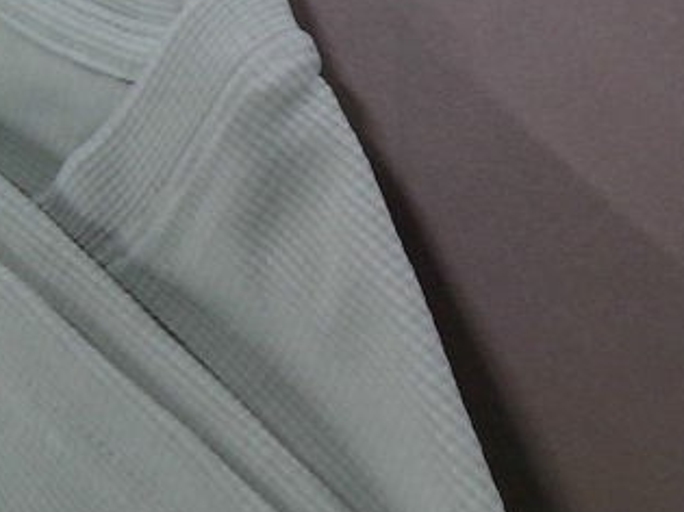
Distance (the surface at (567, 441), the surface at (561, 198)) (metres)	0.04
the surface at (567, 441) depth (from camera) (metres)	0.18
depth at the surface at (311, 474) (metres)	0.18
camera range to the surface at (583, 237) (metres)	0.18
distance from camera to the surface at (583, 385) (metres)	0.18
